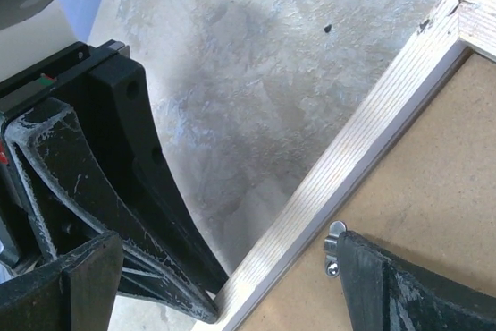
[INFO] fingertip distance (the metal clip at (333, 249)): 1.7 in.
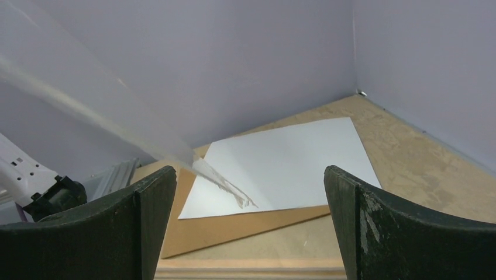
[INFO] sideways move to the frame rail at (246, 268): 0.4 in to the left.
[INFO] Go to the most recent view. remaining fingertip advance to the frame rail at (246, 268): 0.5 in.
